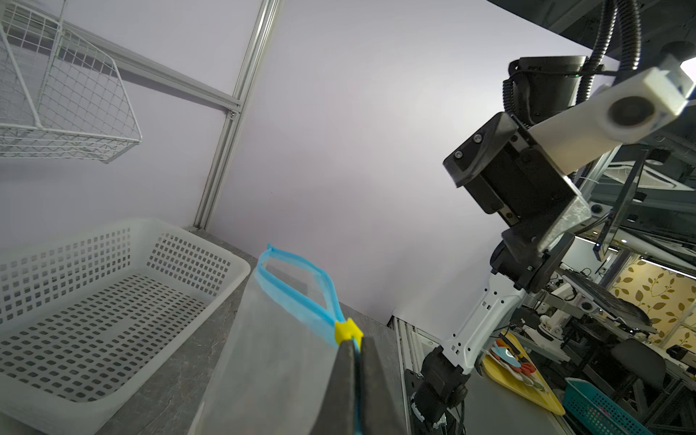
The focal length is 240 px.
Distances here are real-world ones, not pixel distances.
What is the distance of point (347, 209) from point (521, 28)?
0.690 m

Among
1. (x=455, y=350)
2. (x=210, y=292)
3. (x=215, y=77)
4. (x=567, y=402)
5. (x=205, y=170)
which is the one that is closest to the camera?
(x=455, y=350)

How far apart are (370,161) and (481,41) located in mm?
443

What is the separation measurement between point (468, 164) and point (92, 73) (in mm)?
577

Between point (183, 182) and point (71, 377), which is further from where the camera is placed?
point (183, 182)

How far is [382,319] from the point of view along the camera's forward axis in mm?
871

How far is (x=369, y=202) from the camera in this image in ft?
2.634

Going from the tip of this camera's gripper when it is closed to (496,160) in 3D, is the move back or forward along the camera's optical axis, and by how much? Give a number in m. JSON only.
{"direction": "forward", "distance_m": 0.138}

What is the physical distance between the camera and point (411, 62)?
0.721m

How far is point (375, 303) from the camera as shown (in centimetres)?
86.2

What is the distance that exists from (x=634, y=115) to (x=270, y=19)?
0.843m

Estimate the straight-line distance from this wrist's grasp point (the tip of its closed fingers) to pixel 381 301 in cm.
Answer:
80.8

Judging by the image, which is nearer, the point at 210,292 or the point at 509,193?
the point at 509,193

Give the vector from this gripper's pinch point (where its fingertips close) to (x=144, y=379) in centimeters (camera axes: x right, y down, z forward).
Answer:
(-23.2, 12.2, 17.9)

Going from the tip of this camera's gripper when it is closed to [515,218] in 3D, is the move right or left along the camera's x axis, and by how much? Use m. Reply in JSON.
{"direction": "right", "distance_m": 0.161}

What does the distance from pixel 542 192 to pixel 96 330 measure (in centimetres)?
63.1

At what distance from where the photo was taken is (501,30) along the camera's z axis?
27.07 inches

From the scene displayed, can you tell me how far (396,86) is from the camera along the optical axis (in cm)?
73.5

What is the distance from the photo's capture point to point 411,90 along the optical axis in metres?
0.734

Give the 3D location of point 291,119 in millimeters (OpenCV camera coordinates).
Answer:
(-192, -281, 777)

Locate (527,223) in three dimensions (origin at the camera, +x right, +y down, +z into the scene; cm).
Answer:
(16.0, 0.8, 22.3)

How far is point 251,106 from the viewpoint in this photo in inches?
30.61

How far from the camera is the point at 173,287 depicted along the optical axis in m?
0.531

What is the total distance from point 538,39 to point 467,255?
2.016 ft

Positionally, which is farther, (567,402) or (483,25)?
(567,402)

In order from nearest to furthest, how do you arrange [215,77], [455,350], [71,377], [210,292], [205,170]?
[71,377] → [455,350] → [210,292] → [215,77] → [205,170]

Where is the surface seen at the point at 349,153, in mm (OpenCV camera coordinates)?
(-10, -182, 782)
